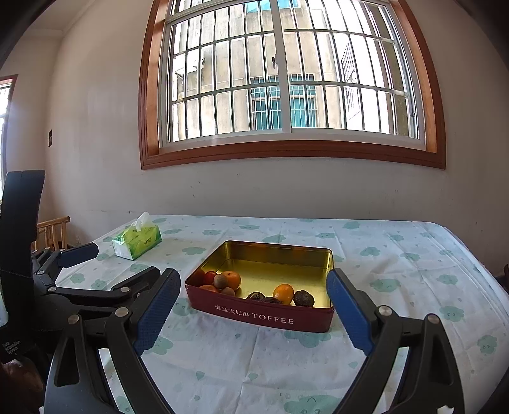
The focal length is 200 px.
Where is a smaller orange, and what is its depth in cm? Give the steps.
Pixel: (284, 293)
Edge pixels: (274, 289), (293, 297)
Span in pixels = √((293 - 274)² + (297 - 289)²) = 21 px
Real span ≈ 3.3 cm
Distance = focal length · real span / span in pixels = 200 · 3.3 / 21 = 31.4 cm
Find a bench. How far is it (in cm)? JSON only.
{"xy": [398, 264], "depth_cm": 36.2}
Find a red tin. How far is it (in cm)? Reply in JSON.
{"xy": [261, 314], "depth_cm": 25.7}
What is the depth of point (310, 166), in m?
0.746
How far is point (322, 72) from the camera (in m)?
0.780
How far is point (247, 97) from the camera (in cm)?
92.5
